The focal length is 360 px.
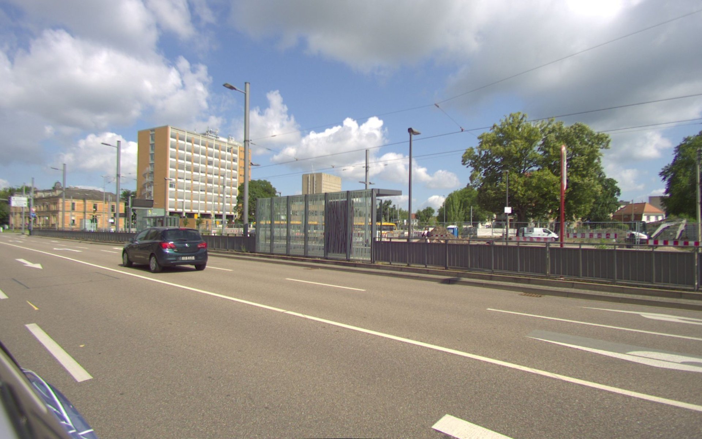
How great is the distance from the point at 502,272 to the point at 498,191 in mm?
53746

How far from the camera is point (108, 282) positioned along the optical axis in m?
9.75

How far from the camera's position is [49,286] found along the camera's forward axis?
30.7 feet

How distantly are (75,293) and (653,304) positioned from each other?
496 inches

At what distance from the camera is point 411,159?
12.5m

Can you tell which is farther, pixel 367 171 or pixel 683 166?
pixel 683 166

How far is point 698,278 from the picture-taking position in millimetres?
7638

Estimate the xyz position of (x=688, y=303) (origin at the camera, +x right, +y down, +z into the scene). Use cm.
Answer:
(692, 167, 736)

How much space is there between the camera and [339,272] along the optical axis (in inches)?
532

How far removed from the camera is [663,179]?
72242 mm

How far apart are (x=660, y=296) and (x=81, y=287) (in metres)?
13.5

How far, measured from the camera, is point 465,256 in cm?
1095

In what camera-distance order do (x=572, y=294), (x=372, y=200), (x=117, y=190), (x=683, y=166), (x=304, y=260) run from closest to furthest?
1. (x=572, y=294)
2. (x=372, y=200)
3. (x=304, y=260)
4. (x=117, y=190)
5. (x=683, y=166)

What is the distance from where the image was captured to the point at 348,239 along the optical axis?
14080mm

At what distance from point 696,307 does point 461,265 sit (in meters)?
5.15

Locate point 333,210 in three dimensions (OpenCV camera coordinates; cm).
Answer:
(-49, -28, 1476)

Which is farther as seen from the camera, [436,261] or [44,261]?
[44,261]

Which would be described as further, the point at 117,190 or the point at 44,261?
the point at 117,190

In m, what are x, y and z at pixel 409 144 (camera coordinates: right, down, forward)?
(2.18, -2.45, 12.47)

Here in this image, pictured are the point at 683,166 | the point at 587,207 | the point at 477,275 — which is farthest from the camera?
the point at 683,166

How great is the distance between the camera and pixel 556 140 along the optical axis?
5833 centimetres

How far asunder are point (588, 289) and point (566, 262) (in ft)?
2.53

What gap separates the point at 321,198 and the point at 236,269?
433 cm
